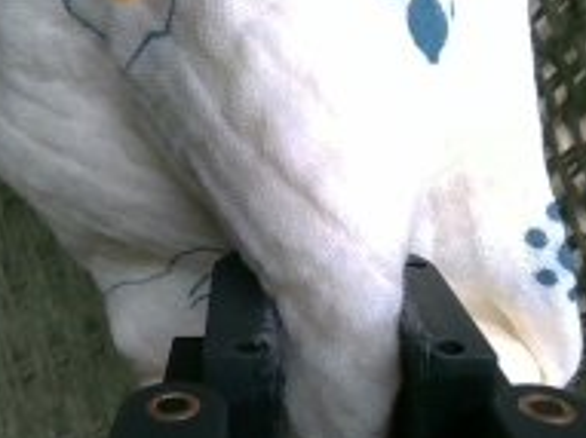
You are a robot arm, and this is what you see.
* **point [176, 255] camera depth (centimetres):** 11
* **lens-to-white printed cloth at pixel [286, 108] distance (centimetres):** 8
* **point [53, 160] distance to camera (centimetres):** 10
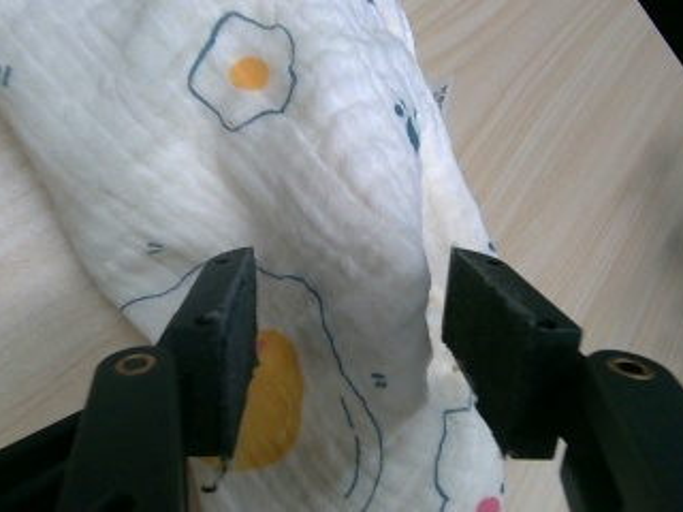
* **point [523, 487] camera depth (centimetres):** 17
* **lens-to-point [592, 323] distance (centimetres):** 21
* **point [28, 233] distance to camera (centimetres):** 11
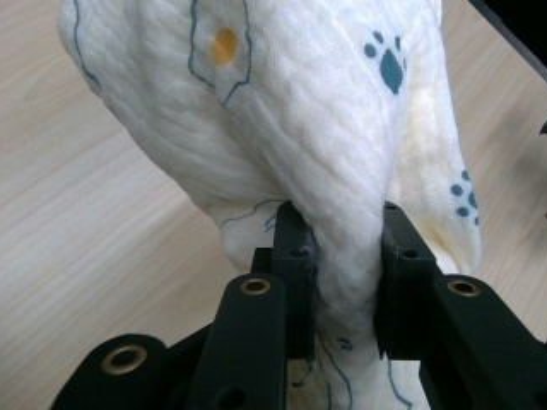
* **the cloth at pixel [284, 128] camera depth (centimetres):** 8
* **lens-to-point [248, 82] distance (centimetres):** 8
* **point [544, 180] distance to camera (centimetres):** 36
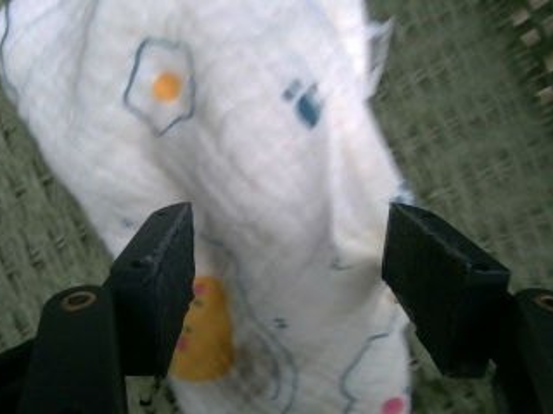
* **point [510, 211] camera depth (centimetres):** 17
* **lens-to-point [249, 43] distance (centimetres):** 11
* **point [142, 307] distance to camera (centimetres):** 7
